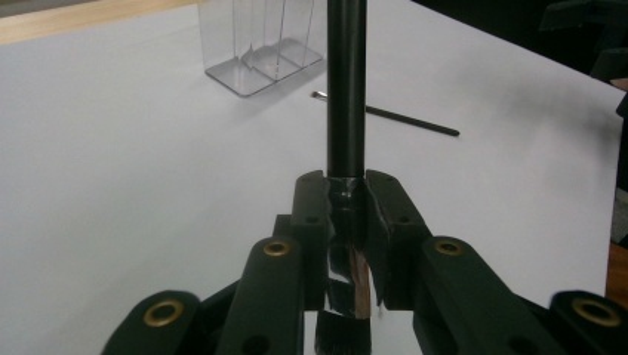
- between the surface at (446,293) and the surface at (259,216) which is further from camera
- The surface at (259,216) is further away.
- Is the brush near (348,89) set back farther from the camera than the surface at (27,309)? True or false?
- false
- For this image, is the surface at (391,198) less than 10 cm away from the camera? True or false?
- true
